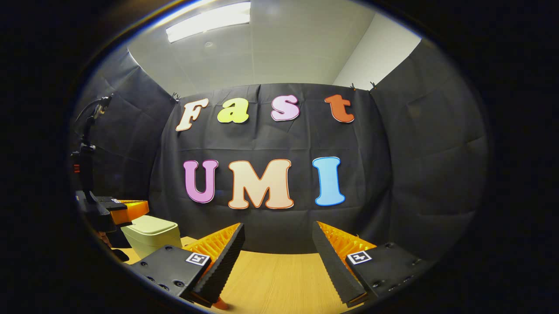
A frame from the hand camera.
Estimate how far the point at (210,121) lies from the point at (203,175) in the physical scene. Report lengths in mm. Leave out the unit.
475

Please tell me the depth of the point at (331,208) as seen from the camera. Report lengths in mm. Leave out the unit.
721

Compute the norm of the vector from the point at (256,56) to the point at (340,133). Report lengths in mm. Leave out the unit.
2089

